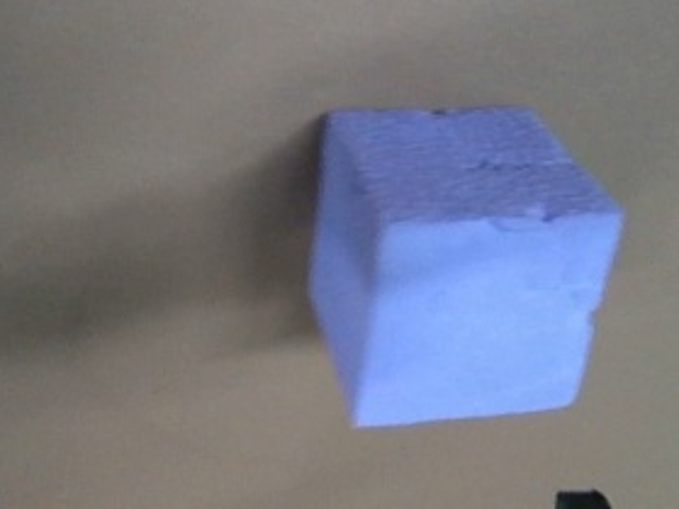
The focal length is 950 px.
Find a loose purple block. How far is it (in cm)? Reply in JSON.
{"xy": [461, 269], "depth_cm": 21.4}
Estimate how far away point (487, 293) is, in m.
0.22
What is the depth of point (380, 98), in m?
0.25
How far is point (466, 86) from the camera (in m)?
0.26
